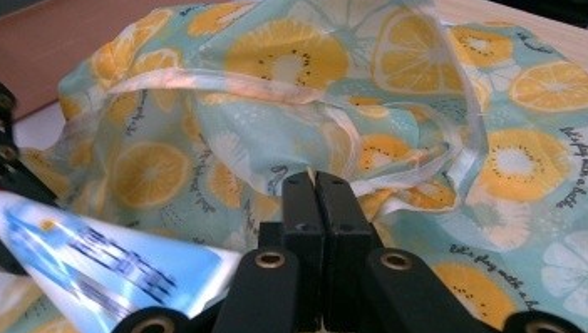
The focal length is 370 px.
What distance separates pixel 61,300 from the camera?

Depth: 10.2 cm.

Relative to the camera, is pixel 61,5 nearer than pixel 451,268?

no

As seen in the photo, which lies farther from the camera: pixel 121,17 or pixel 91,278?

I think pixel 121,17.

How far away does pixel 518,40 sit from the point where this was shot?

It's 26.7 cm away.

